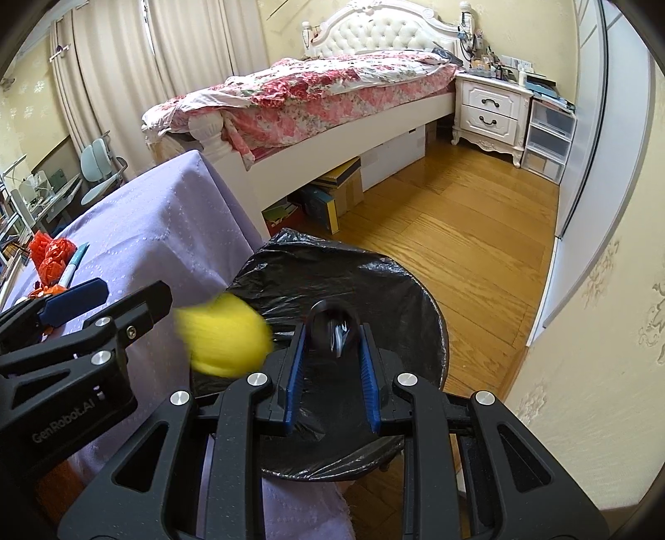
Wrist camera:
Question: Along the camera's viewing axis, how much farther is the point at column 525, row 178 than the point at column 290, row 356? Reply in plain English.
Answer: 112 centimetres farther.

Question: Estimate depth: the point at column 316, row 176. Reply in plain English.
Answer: 91 centimetres or so.

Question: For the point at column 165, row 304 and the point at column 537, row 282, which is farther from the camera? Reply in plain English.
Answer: The point at column 537, row 282 is further away.

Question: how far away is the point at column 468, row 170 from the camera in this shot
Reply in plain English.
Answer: Around 130 centimetres.

